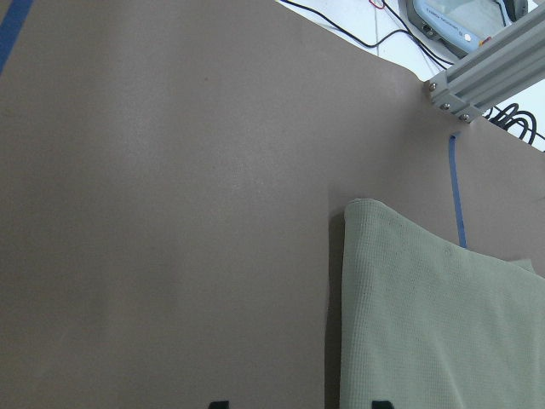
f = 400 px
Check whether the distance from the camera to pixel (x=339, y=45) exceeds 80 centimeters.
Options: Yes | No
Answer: No
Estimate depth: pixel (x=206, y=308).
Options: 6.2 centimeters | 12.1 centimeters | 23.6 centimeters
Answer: 23.6 centimeters
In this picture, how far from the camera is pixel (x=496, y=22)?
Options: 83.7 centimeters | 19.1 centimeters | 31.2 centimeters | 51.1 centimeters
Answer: 83.7 centimeters
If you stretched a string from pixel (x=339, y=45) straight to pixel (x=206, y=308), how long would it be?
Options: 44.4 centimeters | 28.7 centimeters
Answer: 28.7 centimeters
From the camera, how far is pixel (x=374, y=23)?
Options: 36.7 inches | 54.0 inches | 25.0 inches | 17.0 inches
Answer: 25.0 inches
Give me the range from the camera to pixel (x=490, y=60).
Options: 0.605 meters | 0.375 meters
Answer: 0.375 meters
